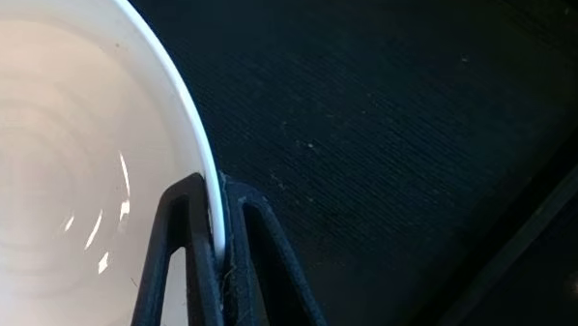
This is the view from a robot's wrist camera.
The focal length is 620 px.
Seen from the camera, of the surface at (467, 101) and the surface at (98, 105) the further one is the surface at (467, 101).
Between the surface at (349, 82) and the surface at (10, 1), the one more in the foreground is the surface at (10, 1).
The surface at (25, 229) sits 16 cm from the camera.
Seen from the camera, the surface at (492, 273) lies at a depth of 19 cm.
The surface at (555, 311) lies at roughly 20 cm from the camera.
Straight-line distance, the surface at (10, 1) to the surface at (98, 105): 3 cm.
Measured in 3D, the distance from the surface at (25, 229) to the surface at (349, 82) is 10 cm.
